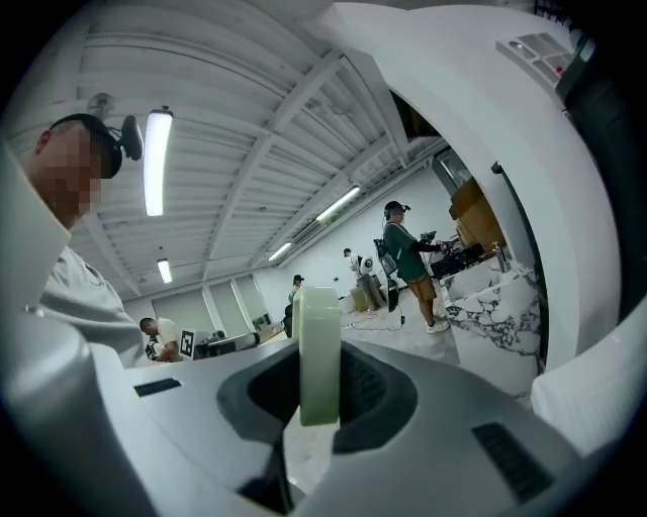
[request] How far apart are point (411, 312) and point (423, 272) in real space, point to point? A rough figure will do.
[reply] about 1.3 m
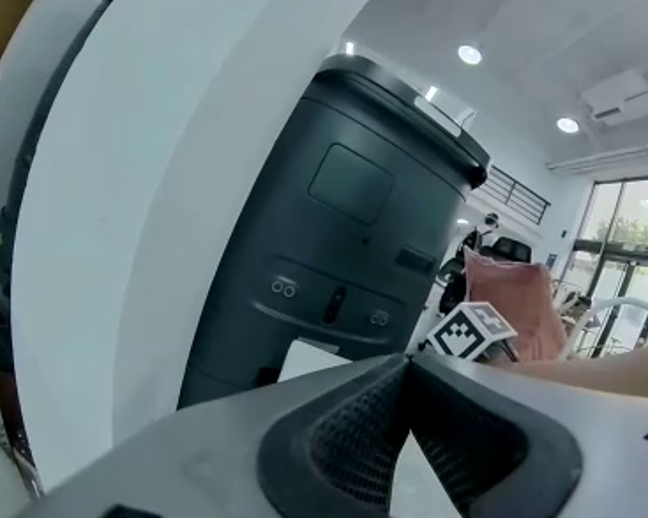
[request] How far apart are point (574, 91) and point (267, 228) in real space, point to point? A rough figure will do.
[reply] about 6.6 m
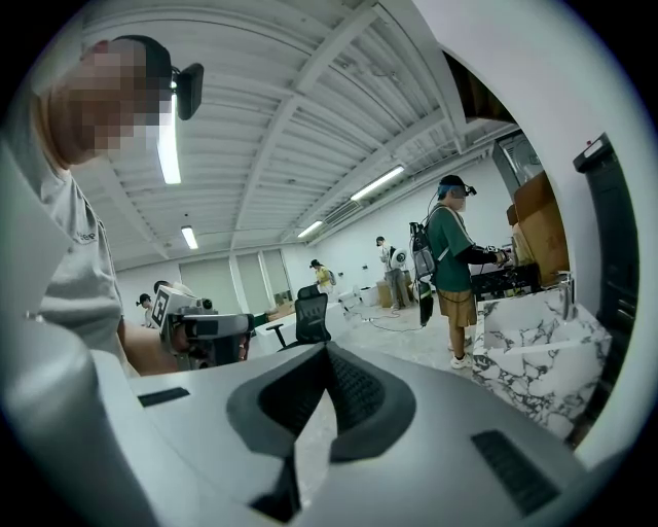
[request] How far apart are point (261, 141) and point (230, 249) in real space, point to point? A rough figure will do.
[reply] about 3.7 m
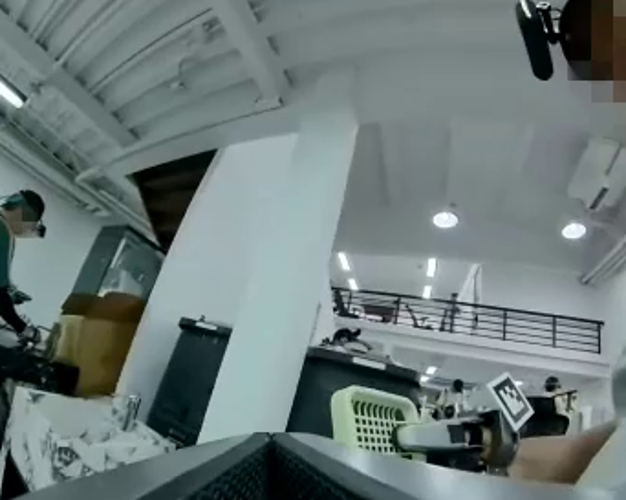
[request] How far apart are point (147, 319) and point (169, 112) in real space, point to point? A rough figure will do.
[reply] about 1.8 m
